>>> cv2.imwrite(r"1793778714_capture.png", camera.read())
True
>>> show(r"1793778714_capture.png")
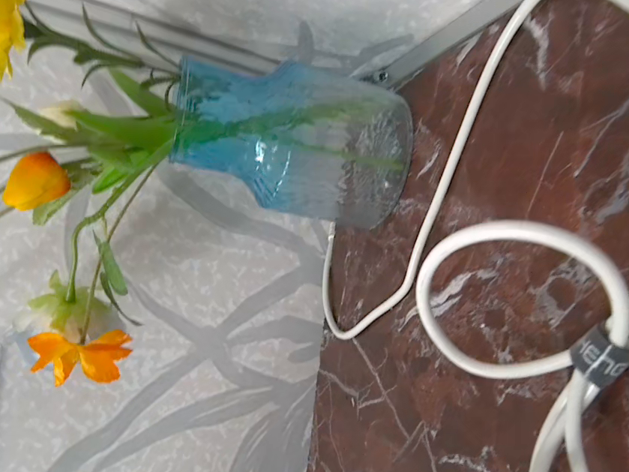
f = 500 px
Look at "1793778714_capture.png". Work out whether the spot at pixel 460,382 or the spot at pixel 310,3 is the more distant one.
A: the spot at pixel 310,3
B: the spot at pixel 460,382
A
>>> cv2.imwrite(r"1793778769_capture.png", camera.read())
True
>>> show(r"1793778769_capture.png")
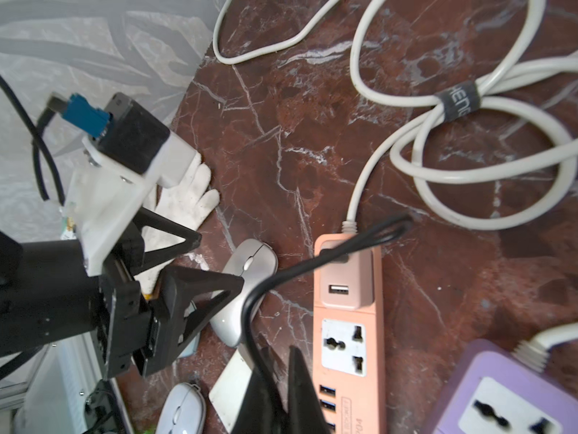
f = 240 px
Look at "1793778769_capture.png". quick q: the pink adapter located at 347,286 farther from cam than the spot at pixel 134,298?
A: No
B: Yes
B
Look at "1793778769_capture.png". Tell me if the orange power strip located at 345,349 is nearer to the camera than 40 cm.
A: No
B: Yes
B
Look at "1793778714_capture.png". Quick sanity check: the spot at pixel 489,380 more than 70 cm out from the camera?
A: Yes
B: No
B
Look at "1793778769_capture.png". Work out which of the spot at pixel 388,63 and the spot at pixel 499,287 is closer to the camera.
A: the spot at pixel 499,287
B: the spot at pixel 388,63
A
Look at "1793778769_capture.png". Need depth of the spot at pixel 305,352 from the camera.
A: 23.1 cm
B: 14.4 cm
A
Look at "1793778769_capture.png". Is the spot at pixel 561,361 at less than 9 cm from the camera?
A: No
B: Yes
A
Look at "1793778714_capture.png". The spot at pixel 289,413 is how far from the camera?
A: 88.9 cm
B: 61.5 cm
B
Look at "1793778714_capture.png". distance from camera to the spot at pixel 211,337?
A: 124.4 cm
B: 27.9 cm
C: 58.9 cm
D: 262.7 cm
C
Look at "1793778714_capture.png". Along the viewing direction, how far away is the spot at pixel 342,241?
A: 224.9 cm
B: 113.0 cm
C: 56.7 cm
C
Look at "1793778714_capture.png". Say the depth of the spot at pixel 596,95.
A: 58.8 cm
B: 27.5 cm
B
